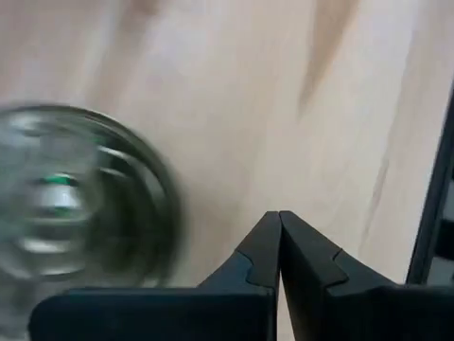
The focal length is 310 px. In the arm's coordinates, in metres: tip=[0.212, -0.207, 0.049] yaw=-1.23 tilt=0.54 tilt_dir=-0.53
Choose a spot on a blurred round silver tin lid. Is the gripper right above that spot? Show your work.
Blurred round silver tin lid: pixel (43, 208)
Spot straight below the gripper: (224, 207)
Gap right in the image ≈ -0.083 m
Gap up in the image ≈ 0.004 m
Image right, in the arm's axes = (cos(yaw), sin(yaw)) = (cos(-1.23), sin(-1.23)) = (0.334, -0.942)
Image up, in the arm's axes = (-sin(yaw), cos(yaw)) = (0.942, 0.334)
Move = gap right × image right + gap up × image up = -0.083 × (0.334, -0.942) + 0.004 × (0.942, 0.334) = (-0.024, 0.080) m
Goal = tip + move = (0.212, -0.207) + (-0.024, 0.080) = (0.188, -0.127) m
Distance to move = √((-0.024)² + 0.080²) = 0.084 m
Lined up (within 0.02 m)? 0.084 ≥ 0.02, so no
